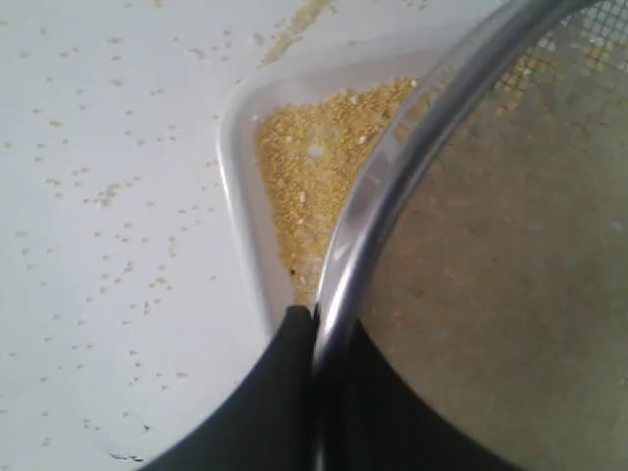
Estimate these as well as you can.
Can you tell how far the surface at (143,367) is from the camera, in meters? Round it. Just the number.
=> 0.21
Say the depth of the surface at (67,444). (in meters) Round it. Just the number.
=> 0.22
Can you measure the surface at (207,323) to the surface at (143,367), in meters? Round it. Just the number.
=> 0.03
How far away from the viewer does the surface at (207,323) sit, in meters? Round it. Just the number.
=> 0.21
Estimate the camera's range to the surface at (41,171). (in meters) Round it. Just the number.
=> 0.20
